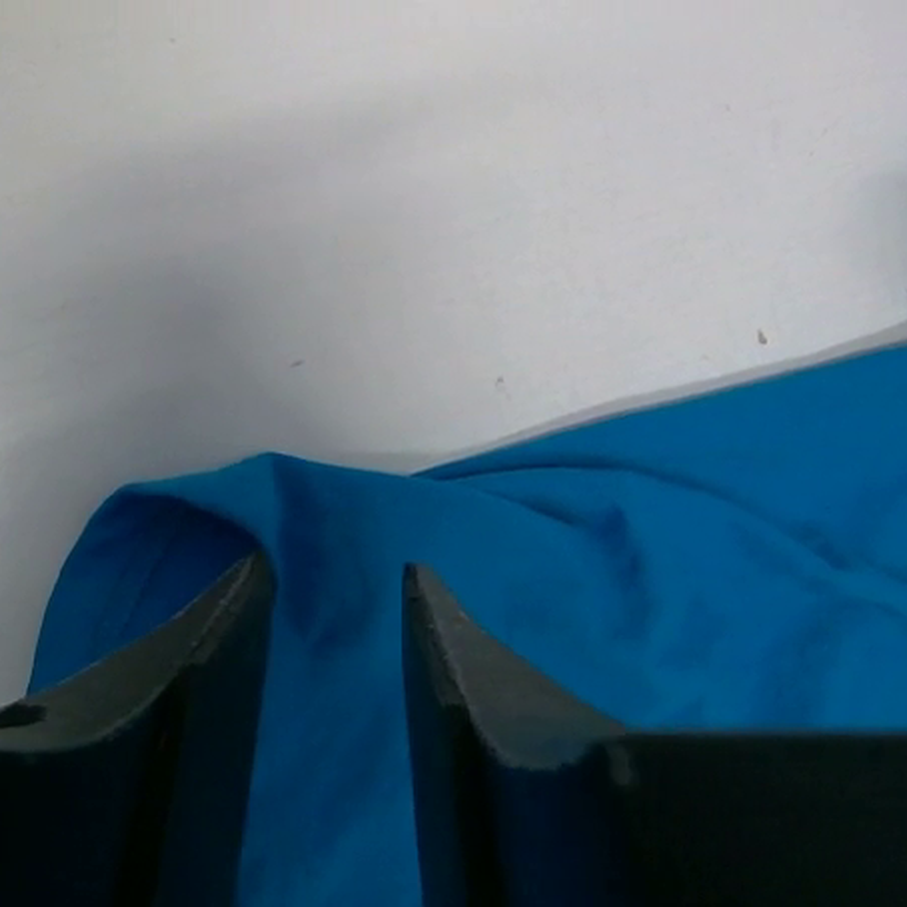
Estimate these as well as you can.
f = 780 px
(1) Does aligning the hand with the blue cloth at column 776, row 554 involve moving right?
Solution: Yes.
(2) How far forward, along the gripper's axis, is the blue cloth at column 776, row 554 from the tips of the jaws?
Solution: 5.1 centimeters.
